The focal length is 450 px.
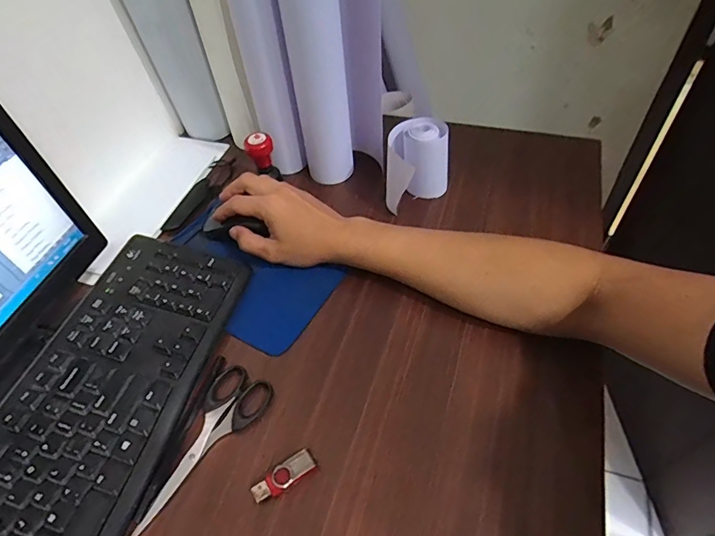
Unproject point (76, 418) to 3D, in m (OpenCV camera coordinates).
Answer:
(-0.242, 0.130, 0.387)

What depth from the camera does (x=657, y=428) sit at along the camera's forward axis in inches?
41.46

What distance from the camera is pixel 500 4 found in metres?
0.883

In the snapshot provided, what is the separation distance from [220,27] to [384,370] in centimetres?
43.2

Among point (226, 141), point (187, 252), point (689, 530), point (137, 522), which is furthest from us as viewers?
point (689, 530)

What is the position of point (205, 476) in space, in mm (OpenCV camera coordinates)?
(-125, 171, 371)

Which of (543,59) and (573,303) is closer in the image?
(573,303)

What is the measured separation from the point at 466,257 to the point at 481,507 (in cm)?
20.7

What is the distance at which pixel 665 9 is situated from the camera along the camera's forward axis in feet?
1.842

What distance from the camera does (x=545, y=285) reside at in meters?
0.406

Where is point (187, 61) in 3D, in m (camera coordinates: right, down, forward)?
(-0.222, -0.270, 0.588)

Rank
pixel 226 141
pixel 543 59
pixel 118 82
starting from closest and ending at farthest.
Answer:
pixel 118 82
pixel 226 141
pixel 543 59

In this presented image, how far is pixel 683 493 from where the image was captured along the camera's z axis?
1061mm

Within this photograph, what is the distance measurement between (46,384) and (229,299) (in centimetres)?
17.7

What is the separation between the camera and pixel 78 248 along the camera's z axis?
0.420m

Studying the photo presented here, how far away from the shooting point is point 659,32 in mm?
611

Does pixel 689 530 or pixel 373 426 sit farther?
pixel 689 530

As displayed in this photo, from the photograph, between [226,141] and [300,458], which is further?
[226,141]

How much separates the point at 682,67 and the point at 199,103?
2.354ft

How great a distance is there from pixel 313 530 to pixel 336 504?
0.025 meters

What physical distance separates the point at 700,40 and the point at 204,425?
0.720 metres

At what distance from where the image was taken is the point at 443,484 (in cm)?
36.6

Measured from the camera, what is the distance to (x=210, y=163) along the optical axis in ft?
2.111
